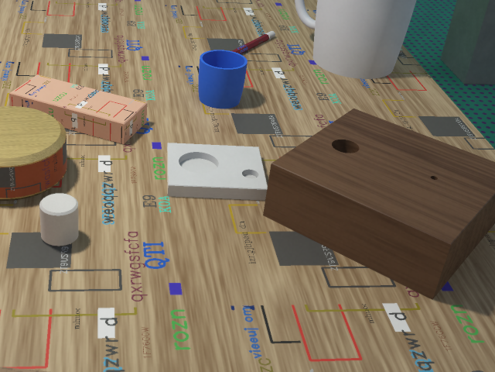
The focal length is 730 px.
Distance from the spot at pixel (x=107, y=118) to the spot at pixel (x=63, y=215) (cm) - 14.4 cm
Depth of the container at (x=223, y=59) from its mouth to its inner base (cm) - 3.1 cm
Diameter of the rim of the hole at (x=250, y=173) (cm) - 1.3 cm
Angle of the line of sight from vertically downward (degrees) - 57°
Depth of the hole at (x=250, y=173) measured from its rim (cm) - 0.5 cm
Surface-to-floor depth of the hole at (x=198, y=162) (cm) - 0.6 cm
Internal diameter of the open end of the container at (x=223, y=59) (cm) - 3.8 cm
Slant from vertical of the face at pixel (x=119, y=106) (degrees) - 90°
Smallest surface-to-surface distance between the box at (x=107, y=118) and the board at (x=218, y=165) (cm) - 3.6 cm
